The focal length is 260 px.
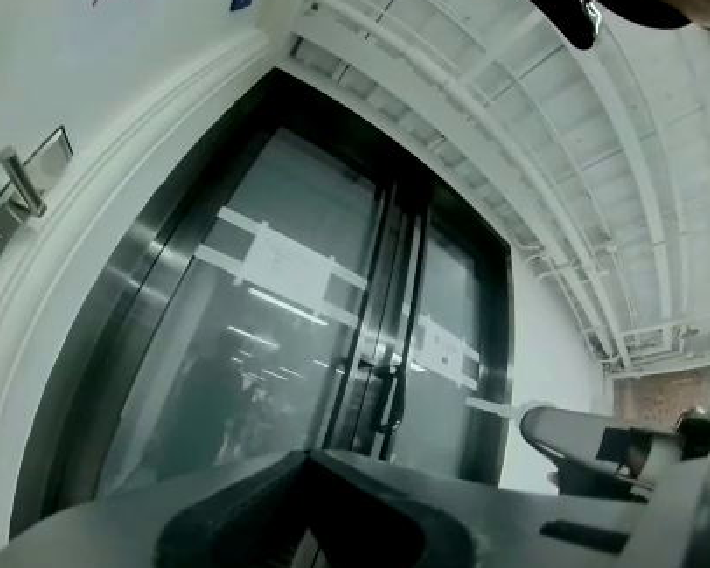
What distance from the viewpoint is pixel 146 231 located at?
56.5cm

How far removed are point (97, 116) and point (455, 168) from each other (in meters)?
1.791

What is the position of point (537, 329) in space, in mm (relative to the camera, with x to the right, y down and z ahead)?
(1281, 276, 1696)

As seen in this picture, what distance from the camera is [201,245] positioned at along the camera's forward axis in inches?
29.56

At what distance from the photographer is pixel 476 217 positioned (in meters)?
1.629

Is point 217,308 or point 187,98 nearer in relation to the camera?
point 187,98

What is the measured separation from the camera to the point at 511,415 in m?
0.171

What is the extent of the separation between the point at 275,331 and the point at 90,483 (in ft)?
2.291

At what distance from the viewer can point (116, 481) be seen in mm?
383

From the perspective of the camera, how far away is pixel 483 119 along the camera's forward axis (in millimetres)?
1158

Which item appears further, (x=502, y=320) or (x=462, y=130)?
(x=502, y=320)

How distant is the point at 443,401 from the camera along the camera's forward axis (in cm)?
111.8

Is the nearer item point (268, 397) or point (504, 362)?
point (268, 397)

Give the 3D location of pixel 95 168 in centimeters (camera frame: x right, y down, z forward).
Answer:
(-44.3, -23.0, 32.2)

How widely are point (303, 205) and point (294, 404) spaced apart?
755 millimetres

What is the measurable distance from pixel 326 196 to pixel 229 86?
0.566m

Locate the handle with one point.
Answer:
(16, 186)

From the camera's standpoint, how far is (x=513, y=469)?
113.7 cm
